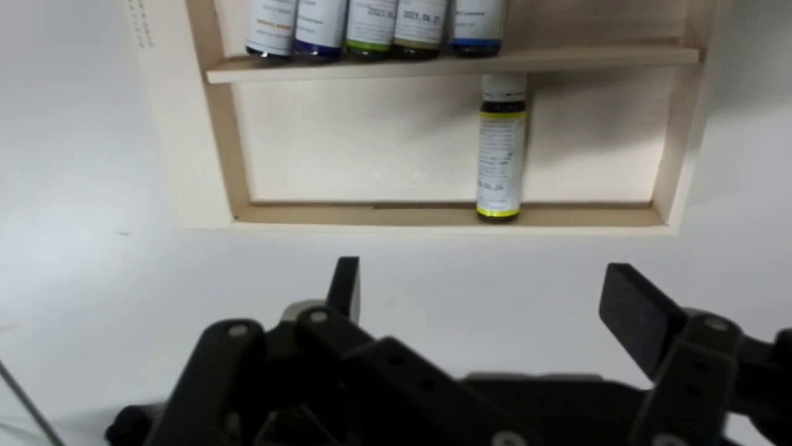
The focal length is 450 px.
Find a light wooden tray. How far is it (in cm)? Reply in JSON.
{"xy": [309, 147], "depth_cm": 27.5}
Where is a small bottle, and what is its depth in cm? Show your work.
Position in the image: (369, 25)
Edge pixels: (347, 27), (394, 31)
Size in pixels = √((394 − 347)² + (31 − 27)²) = 47 px
Real size ≈ 2.4 cm
Distance = focal length × real size / size in pixels = 450 × 2.4 / 47 = 23.0 cm
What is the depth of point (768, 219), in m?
0.255
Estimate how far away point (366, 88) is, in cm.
25.6
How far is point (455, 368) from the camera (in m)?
0.329
